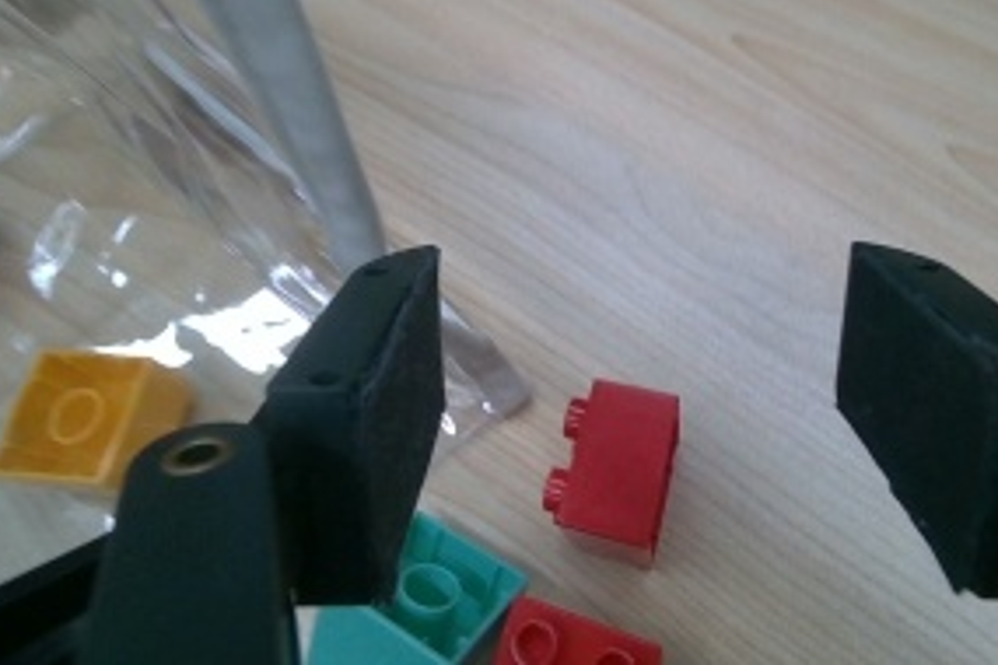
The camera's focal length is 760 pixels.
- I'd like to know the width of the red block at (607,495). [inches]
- 0.8 in
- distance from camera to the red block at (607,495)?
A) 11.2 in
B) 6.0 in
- B
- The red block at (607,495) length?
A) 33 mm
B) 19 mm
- A
